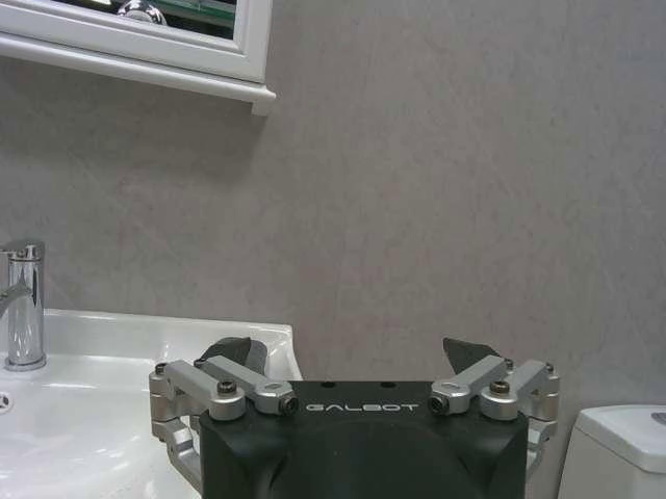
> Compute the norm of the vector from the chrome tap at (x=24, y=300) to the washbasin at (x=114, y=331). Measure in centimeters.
13.8 cm
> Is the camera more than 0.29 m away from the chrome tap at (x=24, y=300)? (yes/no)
Yes
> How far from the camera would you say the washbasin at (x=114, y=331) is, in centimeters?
66.2 cm
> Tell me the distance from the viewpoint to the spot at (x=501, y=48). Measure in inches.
29.7 in
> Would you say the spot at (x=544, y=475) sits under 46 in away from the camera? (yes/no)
Yes
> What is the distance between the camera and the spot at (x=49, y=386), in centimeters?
56.4 cm
